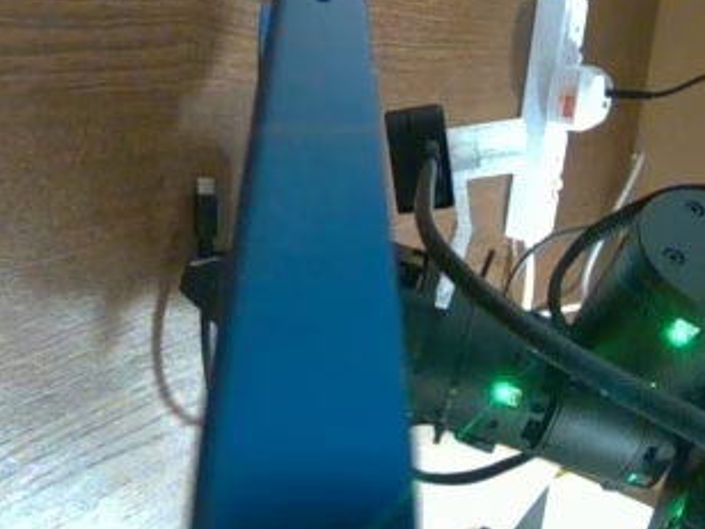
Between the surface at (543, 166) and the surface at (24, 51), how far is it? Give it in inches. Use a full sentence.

distance from the surface at (24, 51) to the surface at (543, 166) is roughly 18.4 in

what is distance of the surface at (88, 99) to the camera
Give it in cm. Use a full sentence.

From where the picture was taken, the surface at (88, 99) is about 27.0 cm away.

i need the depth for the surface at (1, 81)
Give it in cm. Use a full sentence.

The estimated depth of the surface at (1, 81) from the camera is 24.0 cm.

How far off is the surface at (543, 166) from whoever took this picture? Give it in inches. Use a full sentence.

The surface at (543, 166) sits 24.6 in from the camera.

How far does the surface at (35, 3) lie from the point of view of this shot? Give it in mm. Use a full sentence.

Looking through the camera, the surface at (35, 3) is about 243 mm away.

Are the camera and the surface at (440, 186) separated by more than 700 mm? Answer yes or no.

No.

